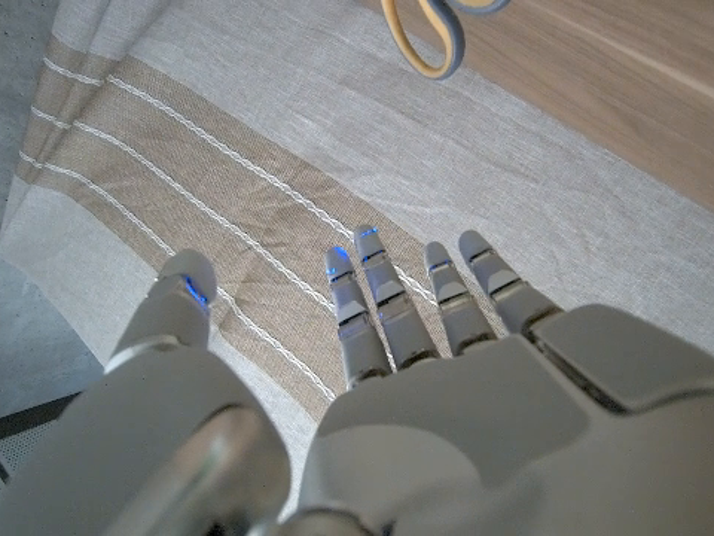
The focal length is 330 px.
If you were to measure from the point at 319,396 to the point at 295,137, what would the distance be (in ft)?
1.317

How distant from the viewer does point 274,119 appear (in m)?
0.592

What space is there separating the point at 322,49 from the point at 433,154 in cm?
25.4

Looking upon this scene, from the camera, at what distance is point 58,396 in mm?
1376

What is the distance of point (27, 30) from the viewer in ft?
2.482

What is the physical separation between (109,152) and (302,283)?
1.723 feet

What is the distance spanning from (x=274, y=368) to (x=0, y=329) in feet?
3.422

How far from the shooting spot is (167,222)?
0.683 m

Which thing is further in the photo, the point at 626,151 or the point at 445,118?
the point at 445,118

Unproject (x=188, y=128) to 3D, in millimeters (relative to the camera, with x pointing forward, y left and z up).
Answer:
(659, 318, 242)

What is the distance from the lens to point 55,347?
1243mm

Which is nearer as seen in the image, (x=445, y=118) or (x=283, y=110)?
(x=445, y=118)

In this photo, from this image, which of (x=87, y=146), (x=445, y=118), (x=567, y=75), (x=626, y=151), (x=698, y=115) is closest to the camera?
(x=698, y=115)

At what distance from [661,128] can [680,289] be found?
19.1 centimetres

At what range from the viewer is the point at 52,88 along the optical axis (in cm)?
79.5

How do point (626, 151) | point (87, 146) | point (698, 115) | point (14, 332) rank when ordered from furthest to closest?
point (14, 332)
point (87, 146)
point (626, 151)
point (698, 115)

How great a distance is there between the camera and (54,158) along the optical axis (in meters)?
0.791

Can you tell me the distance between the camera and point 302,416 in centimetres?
56.0

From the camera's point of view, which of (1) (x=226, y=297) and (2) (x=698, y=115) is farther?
(1) (x=226, y=297)

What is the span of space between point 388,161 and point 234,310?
1.189 feet

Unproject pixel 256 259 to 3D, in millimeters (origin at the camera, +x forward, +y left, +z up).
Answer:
(598, 175, 13)

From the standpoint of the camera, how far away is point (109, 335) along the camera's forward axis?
0.746 meters

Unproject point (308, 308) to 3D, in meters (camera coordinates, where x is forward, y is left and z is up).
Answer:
(0.555, 0.079, -0.063)
